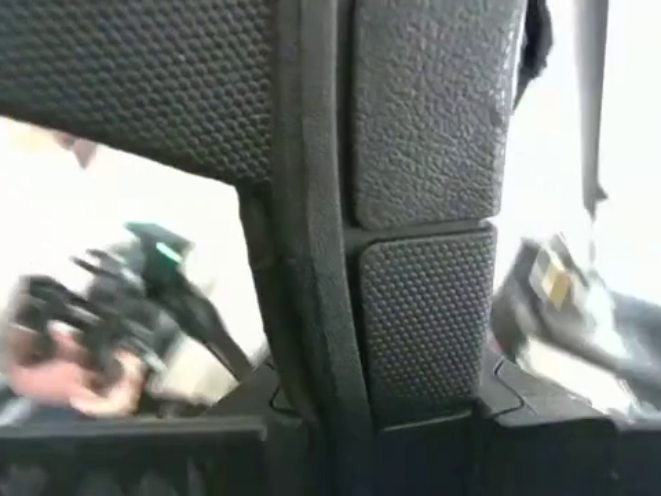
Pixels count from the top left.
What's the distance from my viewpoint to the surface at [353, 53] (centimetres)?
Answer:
about 5.0 cm
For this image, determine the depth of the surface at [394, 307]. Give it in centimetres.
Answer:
about 6.0 cm
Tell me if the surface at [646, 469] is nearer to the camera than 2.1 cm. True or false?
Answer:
false
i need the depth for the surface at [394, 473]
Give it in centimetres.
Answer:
about 6.8 cm
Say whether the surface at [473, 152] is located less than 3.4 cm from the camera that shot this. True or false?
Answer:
false
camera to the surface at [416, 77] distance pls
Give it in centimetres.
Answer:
about 5.3 cm
